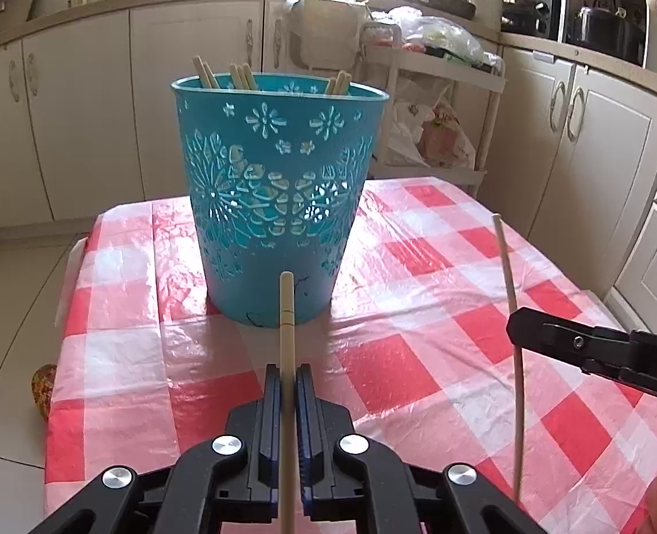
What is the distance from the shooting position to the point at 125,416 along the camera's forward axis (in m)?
0.164

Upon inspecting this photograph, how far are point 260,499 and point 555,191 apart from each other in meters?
1.020

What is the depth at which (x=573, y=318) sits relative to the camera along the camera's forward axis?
0.296 metres

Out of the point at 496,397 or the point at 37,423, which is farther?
the point at 37,423

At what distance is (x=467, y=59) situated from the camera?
0.680 meters

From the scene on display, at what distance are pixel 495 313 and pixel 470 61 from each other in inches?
26.87

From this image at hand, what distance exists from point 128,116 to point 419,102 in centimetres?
79.7

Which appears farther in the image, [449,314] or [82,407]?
[449,314]

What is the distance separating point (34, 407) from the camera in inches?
20.19

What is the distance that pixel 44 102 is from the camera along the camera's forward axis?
72.0 centimetres

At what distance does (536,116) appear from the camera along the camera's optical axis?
829 millimetres

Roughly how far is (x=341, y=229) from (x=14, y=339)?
935mm

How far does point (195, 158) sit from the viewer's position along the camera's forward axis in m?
0.179

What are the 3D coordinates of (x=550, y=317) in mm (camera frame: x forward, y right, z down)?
(144, 107, 22)

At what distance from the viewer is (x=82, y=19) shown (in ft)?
2.028

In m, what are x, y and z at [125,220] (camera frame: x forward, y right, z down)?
(0.333, -0.216, -0.053)

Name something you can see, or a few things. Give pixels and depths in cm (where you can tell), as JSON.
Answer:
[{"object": "wooden chopstick", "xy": [286, 326]}, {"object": "red-and-white checked table", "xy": [399, 372], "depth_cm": 22.6}, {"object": "teal perforated basket", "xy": [279, 200], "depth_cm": 18.2}]

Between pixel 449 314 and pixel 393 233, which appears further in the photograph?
pixel 393 233
